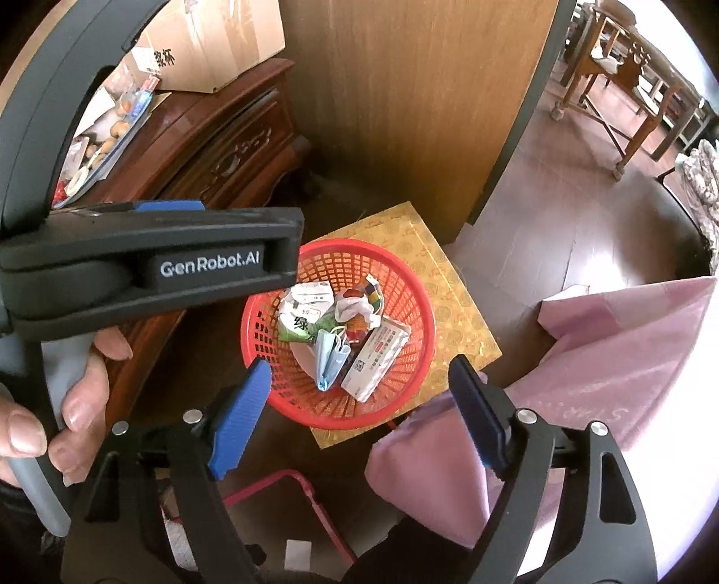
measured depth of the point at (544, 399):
0.27 m
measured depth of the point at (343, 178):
0.73 m
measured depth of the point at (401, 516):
0.48 m
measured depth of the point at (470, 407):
0.08 m
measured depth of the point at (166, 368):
0.62 m
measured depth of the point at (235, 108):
0.35 m
